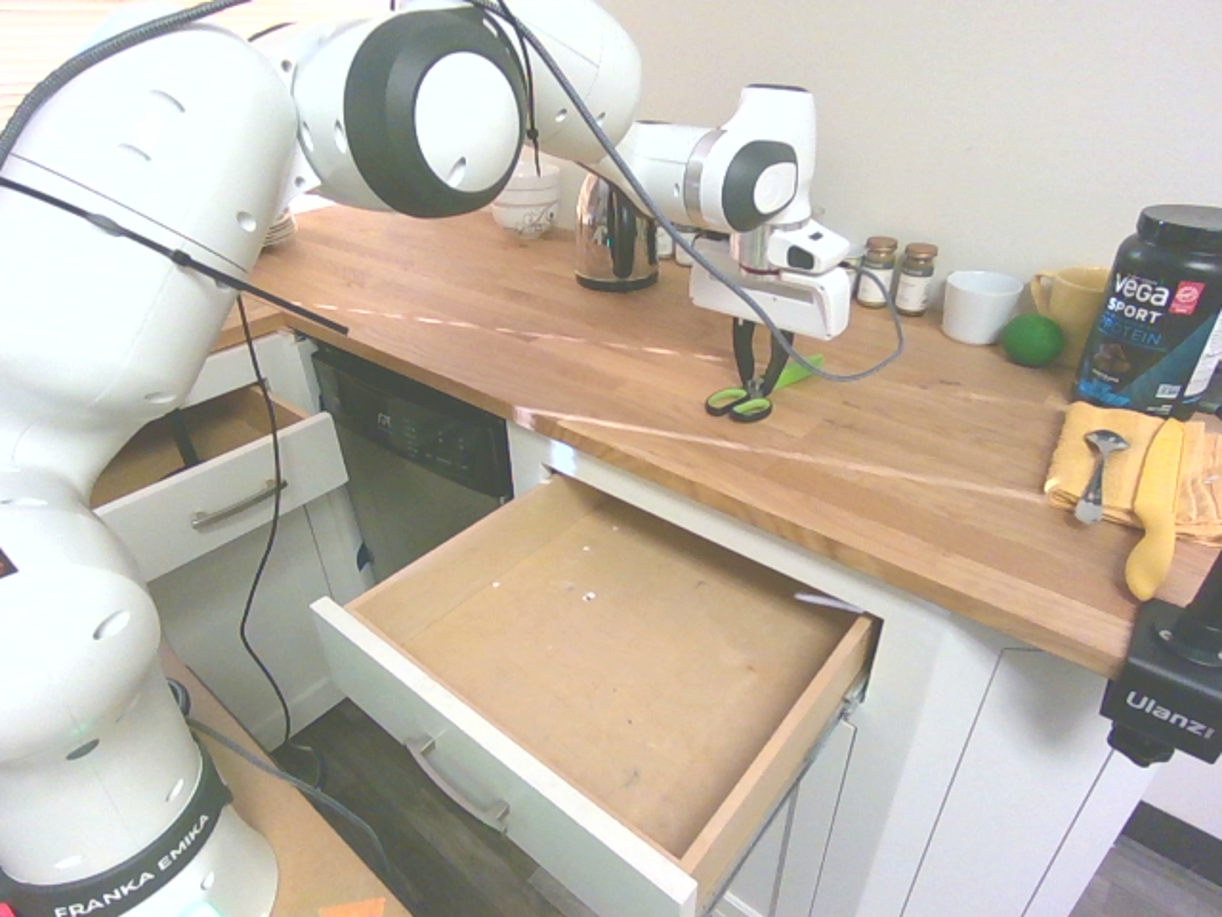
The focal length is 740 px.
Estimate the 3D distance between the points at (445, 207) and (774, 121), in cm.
43.8
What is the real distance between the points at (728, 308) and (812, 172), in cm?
18.2
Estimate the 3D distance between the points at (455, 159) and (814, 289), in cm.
51.4
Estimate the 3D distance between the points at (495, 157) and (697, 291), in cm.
54.2
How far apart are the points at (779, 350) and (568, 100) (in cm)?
45.4
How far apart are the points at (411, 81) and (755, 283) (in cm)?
55.9
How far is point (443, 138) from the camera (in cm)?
37.9
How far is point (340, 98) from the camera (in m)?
0.382
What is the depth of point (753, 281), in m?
0.857
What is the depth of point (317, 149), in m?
0.412
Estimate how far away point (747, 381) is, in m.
0.944
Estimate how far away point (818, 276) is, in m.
0.786
